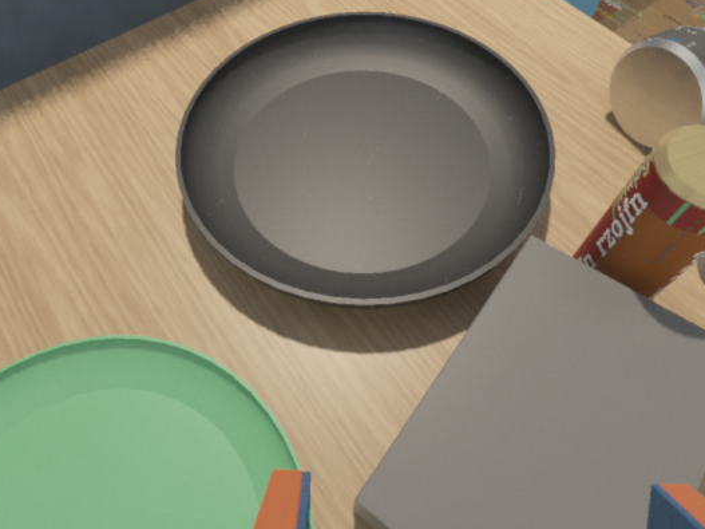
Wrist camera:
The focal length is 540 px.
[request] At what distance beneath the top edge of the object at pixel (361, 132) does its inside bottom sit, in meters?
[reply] ~0.031m
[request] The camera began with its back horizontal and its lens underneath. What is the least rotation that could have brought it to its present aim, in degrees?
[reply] ~28°
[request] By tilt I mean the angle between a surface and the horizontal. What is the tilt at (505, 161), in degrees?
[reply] ~22°
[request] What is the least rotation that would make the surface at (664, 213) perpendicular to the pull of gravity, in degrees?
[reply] ~90°
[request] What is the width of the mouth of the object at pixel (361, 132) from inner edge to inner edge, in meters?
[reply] ~0.271m
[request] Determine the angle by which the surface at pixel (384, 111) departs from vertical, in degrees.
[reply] ~90°
